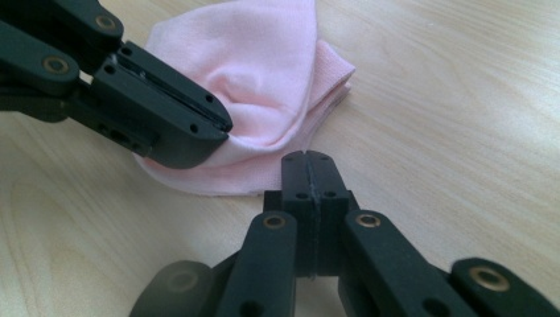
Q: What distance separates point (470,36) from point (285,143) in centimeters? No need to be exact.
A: Approx. 14cm.
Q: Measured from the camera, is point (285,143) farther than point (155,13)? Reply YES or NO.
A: NO.
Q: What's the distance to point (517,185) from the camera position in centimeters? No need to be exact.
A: Approx. 11cm.
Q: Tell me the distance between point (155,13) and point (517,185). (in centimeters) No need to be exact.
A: Approx. 22cm.
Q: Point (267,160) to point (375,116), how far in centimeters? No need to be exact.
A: Approx. 6cm.
